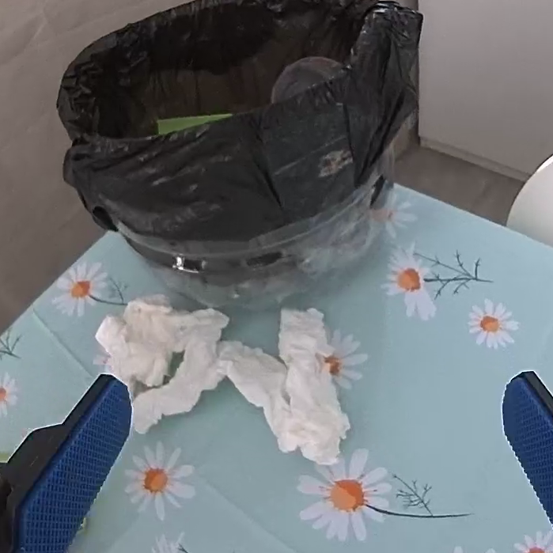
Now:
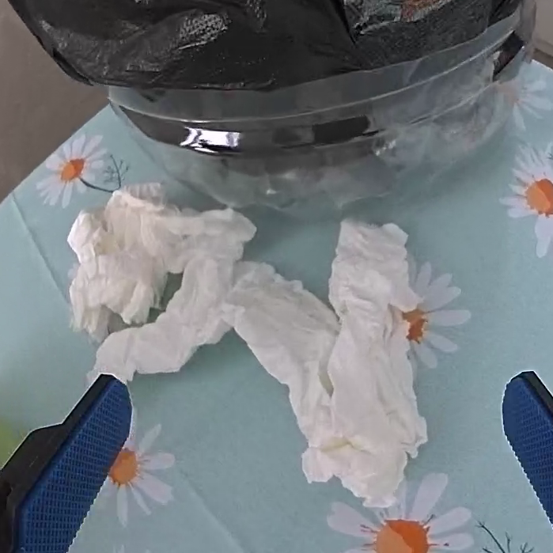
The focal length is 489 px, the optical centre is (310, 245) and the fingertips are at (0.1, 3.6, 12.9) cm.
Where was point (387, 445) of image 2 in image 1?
[326, 428]
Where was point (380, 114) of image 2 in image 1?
[299, 245]
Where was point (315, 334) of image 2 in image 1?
[274, 375]
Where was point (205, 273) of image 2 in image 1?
[199, 349]
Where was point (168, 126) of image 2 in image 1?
[169, 257]
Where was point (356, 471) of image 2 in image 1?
[310, 441]
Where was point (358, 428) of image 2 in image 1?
[308, 418]
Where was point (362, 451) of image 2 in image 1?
[312, 431]
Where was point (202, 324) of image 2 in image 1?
[203, 378]
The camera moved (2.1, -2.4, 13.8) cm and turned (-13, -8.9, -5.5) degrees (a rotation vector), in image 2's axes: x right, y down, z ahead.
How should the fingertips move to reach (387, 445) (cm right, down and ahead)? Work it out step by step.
Same point in image 1: (326, 428)
Lens distortion: noticeable, but triangulation still works here
Without the rotation = (326, 428) rotated by (13, 8.9, 5.5) degrees = (388, 315)
Shift in y = 315 - 445 = -130 px
Pixels from centre = 315 - 245 = 70 px
Depth = (focal length · move down - pixels from centre · move ahead) / shift = (489 · (-2.4) - 70 · 13.8) / (-130) = (-1173.6 - 966) / (-130) = -2139.6 / (-130) = 16.5 cm
Right of the camera ≈ 2.8 cm
Down from the camera ≈ 7.2 cm
From the fingertips = (right, down, depth) - fingertips = (2.8, 7.2, 16.5) - (0.1, 3.6, 12.9) = (2.7, 3.6, 3.6) cm
Between the fingers? no
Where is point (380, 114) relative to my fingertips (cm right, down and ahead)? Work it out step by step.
Same point in image 1: (299, 245)
Lens distortion: too large to triangulate
Estimated depth ≈ 16.3 cm
Right of the camera = (x - centre x) · depth / focal length = (380 - 310) · 16.3 / 489 = 2.3 cm
Down from the camera = (y - centre y) · depth / focal length = (114 - 245) · 16.3 / 489 = -4.4 cm
From the fingertips = (right, down, depth) - fingertips = (2.3, -4.4, 16.3) - (0.1, 3.6, 12.9) = (2.2, -8.0, 3.4) cm
Between the fingers? no
